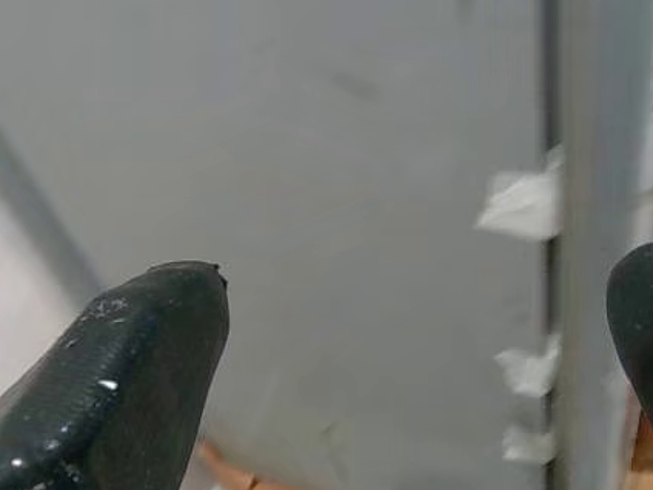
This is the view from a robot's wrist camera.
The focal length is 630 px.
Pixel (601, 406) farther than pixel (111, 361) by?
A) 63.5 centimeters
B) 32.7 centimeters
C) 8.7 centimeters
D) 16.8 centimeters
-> B
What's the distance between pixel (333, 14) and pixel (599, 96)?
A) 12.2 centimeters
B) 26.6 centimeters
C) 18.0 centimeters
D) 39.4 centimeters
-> A
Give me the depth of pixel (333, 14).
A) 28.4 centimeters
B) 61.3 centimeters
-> A
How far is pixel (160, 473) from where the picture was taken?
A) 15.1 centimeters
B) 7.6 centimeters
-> B
